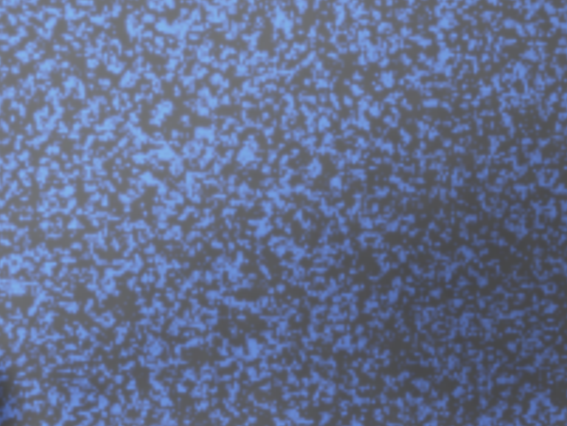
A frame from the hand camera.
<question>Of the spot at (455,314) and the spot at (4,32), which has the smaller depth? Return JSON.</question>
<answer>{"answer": "spot at (4,32)"}</answer>
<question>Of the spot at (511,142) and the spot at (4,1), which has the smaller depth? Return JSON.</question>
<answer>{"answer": "spot at (4,1)"}</answer>
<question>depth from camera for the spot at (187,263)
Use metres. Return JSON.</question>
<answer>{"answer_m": 0.146}</answer>
